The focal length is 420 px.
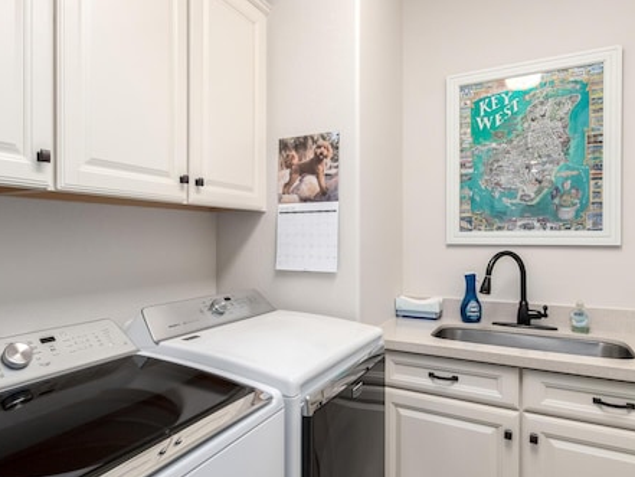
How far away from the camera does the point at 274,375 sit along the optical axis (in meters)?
1.05

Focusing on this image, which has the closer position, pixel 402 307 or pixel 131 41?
pixel 131 41

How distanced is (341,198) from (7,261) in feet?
3.87

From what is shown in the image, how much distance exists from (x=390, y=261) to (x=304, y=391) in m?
1.13

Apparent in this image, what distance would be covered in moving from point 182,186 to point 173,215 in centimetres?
41

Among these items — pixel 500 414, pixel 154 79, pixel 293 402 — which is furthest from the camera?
pixel 500 414

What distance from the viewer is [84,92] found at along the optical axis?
1040 millimetres

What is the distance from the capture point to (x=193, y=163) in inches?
55.7

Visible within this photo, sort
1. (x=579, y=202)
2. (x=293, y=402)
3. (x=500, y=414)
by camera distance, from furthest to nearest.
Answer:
(x=579, y=202)
(x=500, y=414)
(x=293, y=402)

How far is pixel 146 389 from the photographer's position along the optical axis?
97 cm

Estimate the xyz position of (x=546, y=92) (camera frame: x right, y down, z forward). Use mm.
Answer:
(1033, -664, 2023)

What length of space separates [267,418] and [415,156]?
66.9 inches

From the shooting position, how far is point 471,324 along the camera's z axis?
203 cm

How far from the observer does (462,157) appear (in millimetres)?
2180

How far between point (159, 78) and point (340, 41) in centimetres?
81

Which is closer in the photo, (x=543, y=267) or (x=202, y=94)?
(x=202, y=94)

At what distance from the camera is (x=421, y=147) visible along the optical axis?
89.8 inches

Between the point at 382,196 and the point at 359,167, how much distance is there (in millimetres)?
309

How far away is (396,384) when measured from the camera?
1.72 meters

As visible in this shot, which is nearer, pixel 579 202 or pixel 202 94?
pixel 202 94

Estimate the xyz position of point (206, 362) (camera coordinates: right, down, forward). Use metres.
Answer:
(-0.31, 0.34, 1.14)

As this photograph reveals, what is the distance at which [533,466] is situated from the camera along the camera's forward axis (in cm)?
152

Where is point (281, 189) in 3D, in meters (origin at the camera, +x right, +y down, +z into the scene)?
(-0.16, -0.22, 1.85)
